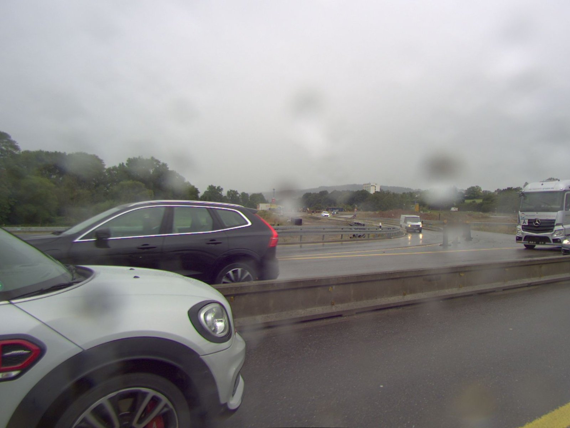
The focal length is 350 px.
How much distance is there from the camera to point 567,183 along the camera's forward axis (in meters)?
16.8

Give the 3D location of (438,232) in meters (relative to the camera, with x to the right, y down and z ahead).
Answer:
(10.44, 1.16, 22.59)

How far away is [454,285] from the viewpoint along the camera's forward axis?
645 cm

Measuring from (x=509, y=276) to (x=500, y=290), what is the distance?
58 cm

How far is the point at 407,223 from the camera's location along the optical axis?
43.6 m

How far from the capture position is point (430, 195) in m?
22.8

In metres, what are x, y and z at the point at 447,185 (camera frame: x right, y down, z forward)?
(10.91, -1.80, 22.28)

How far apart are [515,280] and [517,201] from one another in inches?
529

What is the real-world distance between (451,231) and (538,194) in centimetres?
569

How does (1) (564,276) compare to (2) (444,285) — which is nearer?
(2) (444,285)

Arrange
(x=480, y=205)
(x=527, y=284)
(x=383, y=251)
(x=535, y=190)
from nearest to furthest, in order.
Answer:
(x=527, y=284) < (x=383, y=251) < (x=535, y=190) < (x=480, y=205)

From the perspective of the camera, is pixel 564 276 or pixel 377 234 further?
pixel 377 234

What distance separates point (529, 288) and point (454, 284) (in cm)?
239

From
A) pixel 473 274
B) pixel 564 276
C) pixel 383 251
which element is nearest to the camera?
pixel 473 274

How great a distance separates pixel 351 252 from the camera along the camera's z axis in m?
13.5

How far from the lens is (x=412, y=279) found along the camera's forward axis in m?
5.96

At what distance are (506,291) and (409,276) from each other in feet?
9.34

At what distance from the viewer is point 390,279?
5689 millimetres

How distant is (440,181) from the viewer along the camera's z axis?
22.4 metres

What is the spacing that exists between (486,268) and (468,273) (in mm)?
684

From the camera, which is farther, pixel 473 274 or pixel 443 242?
pixel 443 242

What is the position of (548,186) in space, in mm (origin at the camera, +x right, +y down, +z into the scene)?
(13837, -1351, 17138)

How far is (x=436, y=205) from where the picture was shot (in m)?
22.6
